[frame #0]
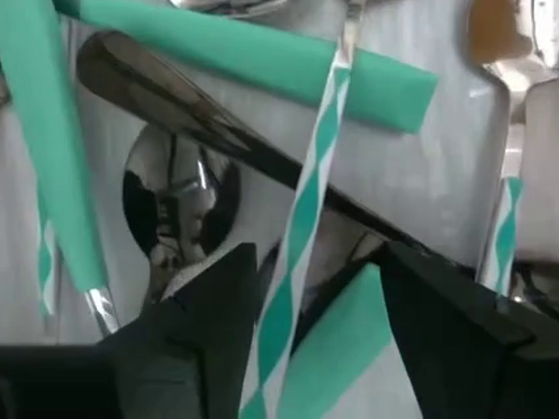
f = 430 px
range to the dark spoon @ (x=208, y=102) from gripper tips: 55 millimetres
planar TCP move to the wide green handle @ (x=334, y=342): right 7 millimetres, then down 33 millimetres
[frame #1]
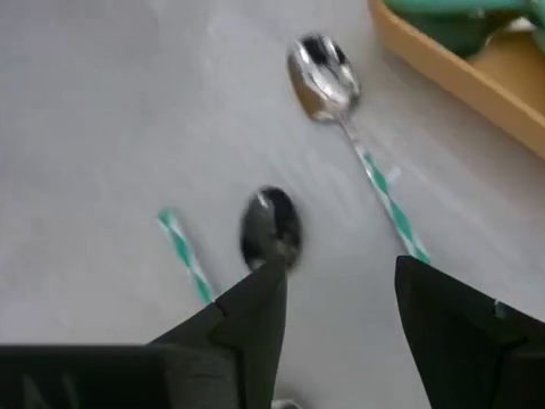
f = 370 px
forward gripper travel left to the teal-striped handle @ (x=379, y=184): 108 millimetres
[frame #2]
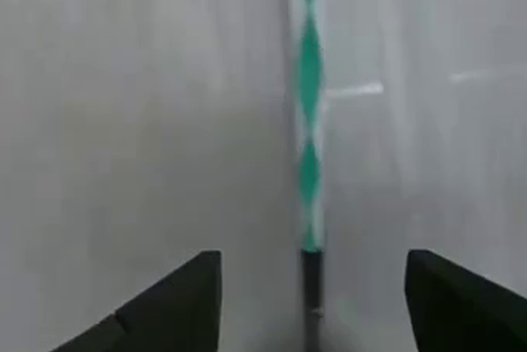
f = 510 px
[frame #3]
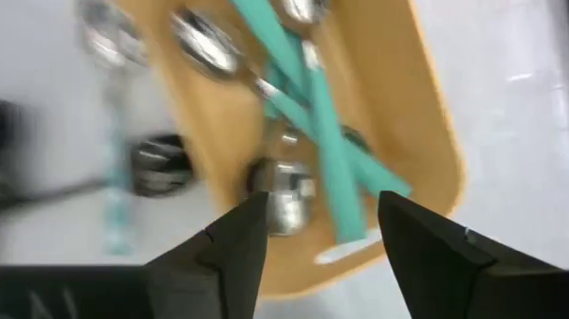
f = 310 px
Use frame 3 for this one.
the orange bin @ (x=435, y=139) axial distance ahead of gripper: 76 millimetres
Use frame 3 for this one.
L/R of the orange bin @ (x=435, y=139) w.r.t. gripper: right
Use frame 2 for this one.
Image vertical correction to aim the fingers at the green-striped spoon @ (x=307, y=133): up
